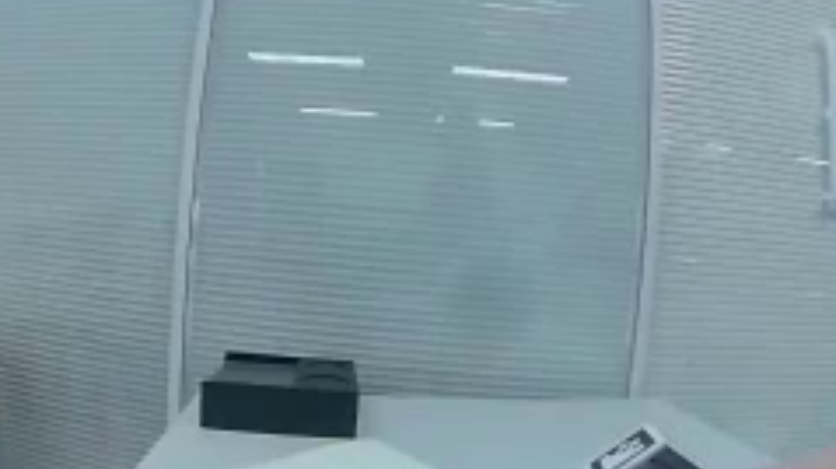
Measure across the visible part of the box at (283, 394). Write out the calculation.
Actual size ≈ 23.3 cm
Endpoints: (206, 388), (356, 401)
Size in pixels = √((356 − 206)² + (401 − 388)²) = 151 px
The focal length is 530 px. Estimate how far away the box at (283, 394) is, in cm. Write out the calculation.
Depth = focal length × actual size ÷ size in pixels = 530 × 23.3 ÷ 151 = 81.8 cm
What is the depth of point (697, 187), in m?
1.110
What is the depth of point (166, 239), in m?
1.173
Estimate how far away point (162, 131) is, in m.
1.173
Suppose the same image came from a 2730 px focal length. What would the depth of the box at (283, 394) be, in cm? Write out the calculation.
Depth = focal length × actual size ÷ size in pixels = 2730 × 23.3 ÷ 151 = 421.3 cm
